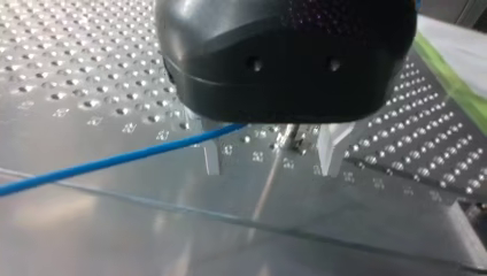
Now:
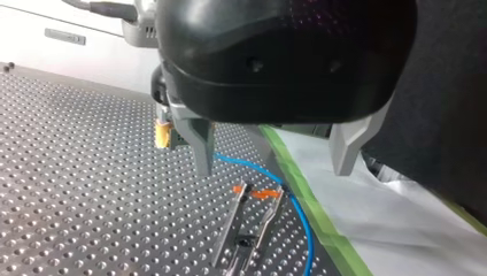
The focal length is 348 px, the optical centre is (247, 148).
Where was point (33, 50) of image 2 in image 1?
out of view
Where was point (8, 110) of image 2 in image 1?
out of view
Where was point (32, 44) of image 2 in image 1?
out of view
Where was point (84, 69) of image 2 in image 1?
out of view
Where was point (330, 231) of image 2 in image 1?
[462, 89]
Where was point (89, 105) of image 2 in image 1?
out of view
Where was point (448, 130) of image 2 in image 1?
out of view
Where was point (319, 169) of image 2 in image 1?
[452, 47]
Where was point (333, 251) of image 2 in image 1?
[465, 104]
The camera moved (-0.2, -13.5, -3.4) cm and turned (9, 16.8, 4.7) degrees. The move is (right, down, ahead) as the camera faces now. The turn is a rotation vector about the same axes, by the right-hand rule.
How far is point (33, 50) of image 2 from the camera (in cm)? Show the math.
Match in image 1: out of view, so can't triangulate
Depth ≈ 74.2 cm
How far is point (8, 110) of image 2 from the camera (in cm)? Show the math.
Match in image 1: out of view, so can't triangulate
Depth ≈ 53.6 cm
